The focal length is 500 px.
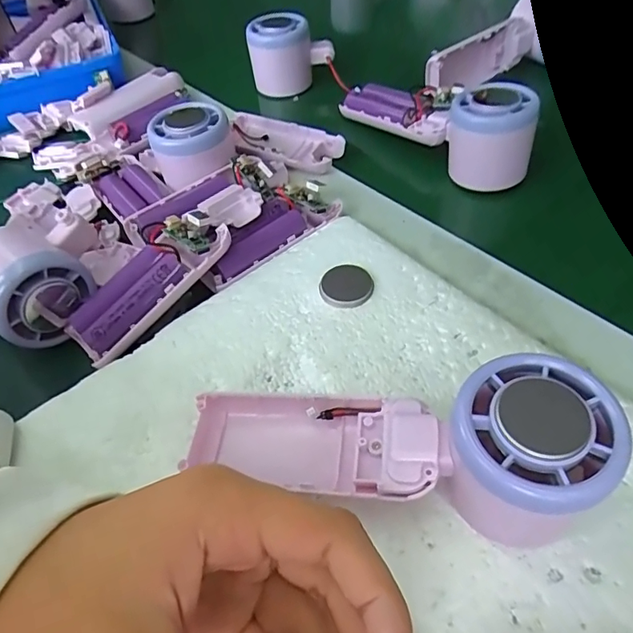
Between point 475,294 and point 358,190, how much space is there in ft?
0.394

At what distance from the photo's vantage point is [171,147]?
1.088 ft

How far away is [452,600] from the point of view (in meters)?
0.186

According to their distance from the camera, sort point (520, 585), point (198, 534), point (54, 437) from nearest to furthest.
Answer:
point (198, 534)
point (520, 585)
point (54, 437)

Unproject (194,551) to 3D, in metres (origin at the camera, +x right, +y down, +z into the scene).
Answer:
(-0.035, 0.067, 0.144)

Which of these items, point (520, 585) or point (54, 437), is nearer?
point (520, 585)

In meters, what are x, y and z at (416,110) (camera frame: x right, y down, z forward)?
(0.076, -0.157, 0.383)

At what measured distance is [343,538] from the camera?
147 millimetres

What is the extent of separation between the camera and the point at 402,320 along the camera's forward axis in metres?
0.271

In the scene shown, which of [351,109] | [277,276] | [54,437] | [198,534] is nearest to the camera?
[198,534]

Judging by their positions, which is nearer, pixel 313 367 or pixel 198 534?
pixel 198 534

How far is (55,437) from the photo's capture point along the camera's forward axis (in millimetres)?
240

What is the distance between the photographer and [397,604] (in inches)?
5.59

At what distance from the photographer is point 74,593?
0.139 metres

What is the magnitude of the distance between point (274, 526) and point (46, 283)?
198 millimetres

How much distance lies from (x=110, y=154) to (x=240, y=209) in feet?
0.483

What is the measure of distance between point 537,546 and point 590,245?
18.13 inches

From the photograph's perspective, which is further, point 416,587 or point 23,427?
point 23,427

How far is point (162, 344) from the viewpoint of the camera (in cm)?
27.6

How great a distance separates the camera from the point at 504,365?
0.603 feet

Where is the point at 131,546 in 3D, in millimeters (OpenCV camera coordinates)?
(-54, 67, 147)

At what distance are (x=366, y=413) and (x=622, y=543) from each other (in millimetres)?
108

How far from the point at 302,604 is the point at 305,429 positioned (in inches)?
2.68
